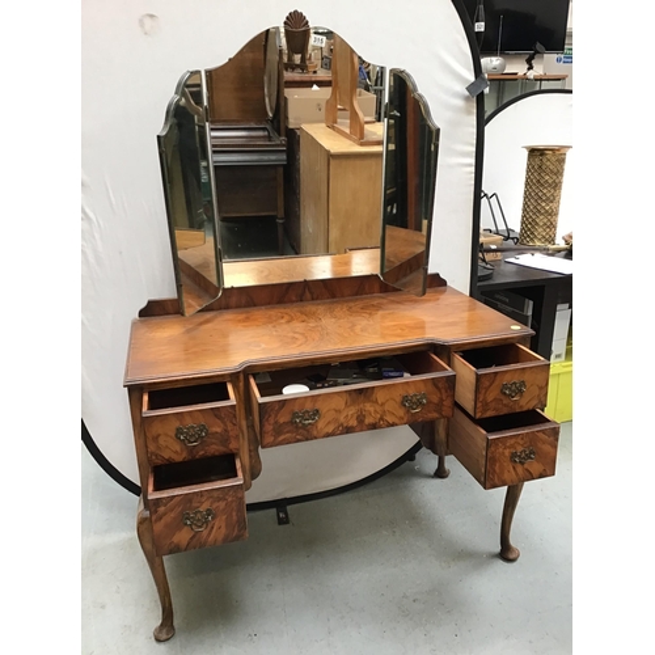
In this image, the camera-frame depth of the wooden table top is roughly 2.39 m.
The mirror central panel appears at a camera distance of 2.56 m.
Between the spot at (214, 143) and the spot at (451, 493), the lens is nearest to the spot at (214, 143).
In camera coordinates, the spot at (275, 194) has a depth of 2.56 m.
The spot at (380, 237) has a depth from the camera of 2.64 m.
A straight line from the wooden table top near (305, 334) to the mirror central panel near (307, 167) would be 0.52 m long.
